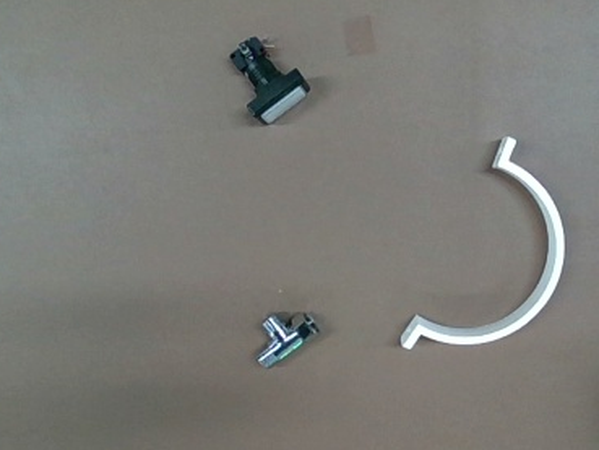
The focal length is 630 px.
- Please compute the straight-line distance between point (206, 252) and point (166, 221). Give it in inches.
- 1.7 inches
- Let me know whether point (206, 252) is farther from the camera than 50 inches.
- no
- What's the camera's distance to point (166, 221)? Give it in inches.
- 22.2 inches
